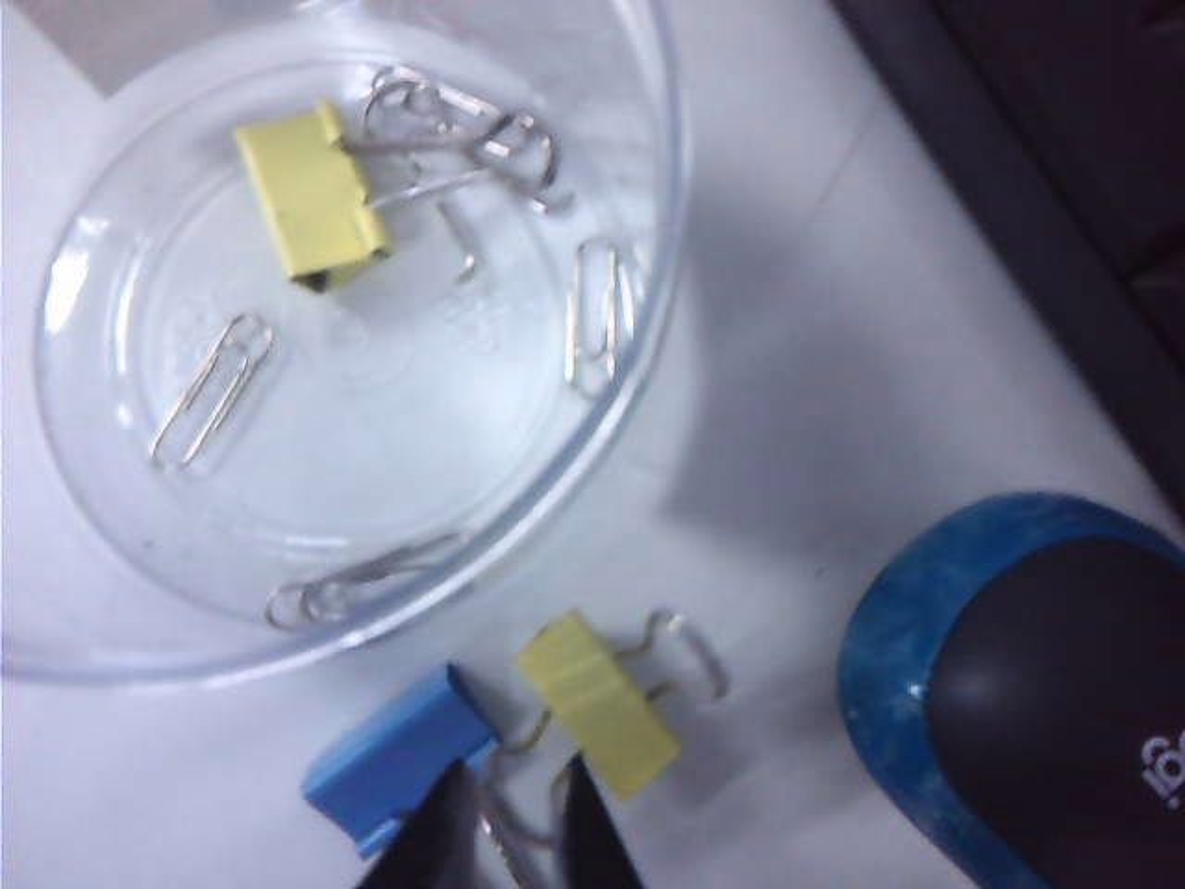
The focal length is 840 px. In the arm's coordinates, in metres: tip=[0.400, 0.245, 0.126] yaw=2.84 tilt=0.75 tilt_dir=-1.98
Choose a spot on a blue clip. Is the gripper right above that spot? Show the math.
Blue clip: pixel (399, 760)
Where the gripper would land: (524, 724)
Gap right in the image ≈ -0.017 m
Gap up in the image ≈ -0.004 m
Image right, in the arm's axes = (cos(yaw), sin(yaw)) = (cos(2.84), sin(2.84)) = (-0.955, 0.297)
Image up, in the arm's axes = (-sin(yaw), cos(yaw)) = (-0.297, -0.955)
Move = gap right * image right + gap up * image up = -0.017 * (-0.955, 0.297) + (-0.004) * (-0.297, -0.955) = (0.017, -0.001) m
Goal = tip + move = (0.400, 0.245) + (0.017, -0.001) = (0.417, 0.244) m
Distance to move = sqrt(0.017^2 + (-0.001)^2) = 0.017 m
Lined up (within 0.02 m)? 0.017 < 0.02, so yes
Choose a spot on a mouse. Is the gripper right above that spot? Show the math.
Mouse: pixel (1028, 688)
Where the gripper would land: (524, 724)
Gap right in the image ≈ 0.062 m
Gap up in the image ≈ 0.009 m
Image right, in the arm's axes = (cos(yaw), sin(yaw)) = (cos(2.84), sin(2.84)) = (-0.955, 0.297)
Image up, in the arm's axes = (-sin(yaw), cos(yaw)) = (-0.297, -0.955)
Move = gap right * image right + gap up * image up = 0.062 * (-0.955, 0.297) + 0.009 * (-0.297, -0.955) = (-0.062, 0.010) m
Goal = tip + move = (0.400, 0.245) + (-0.062, 0.010) = (0.338, 0.255) m
Distance to move = sqrt((-0.062)^2 + 0.010^2) = 0.063 m
Lined up (within 0.02 m)? 0.063 >= 0.02, so no
